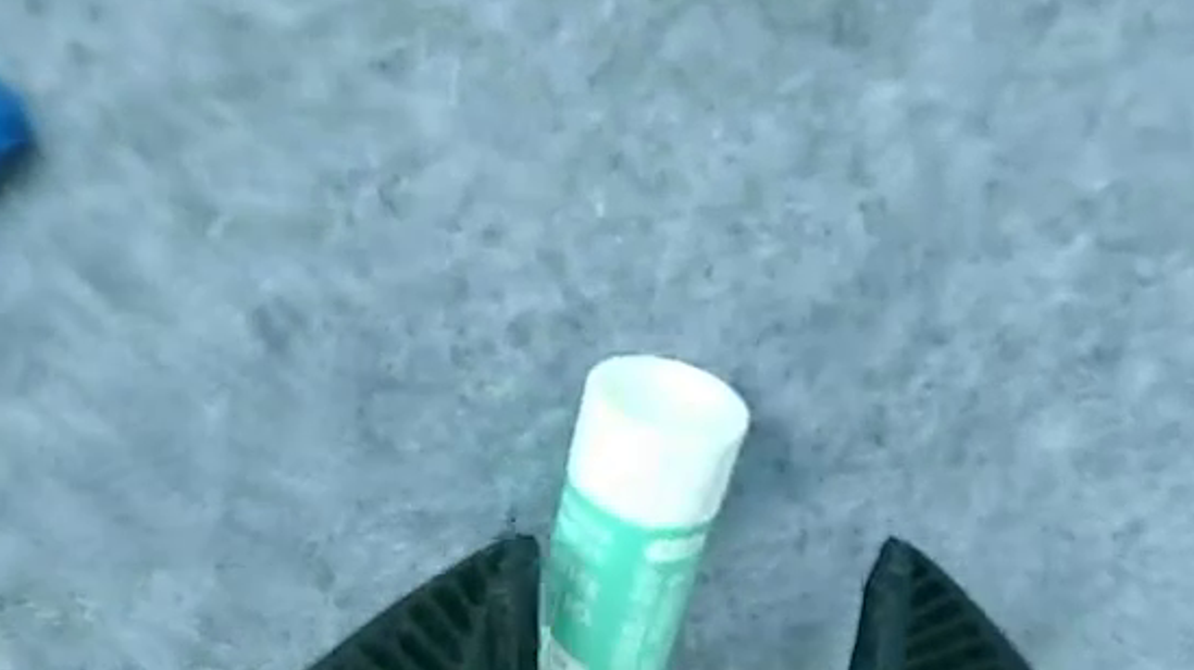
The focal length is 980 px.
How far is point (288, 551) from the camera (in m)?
0.136
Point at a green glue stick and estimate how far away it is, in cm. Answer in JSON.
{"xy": [618, 603], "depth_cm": 11.7}
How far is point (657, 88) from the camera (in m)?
0.109
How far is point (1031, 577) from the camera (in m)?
0.139
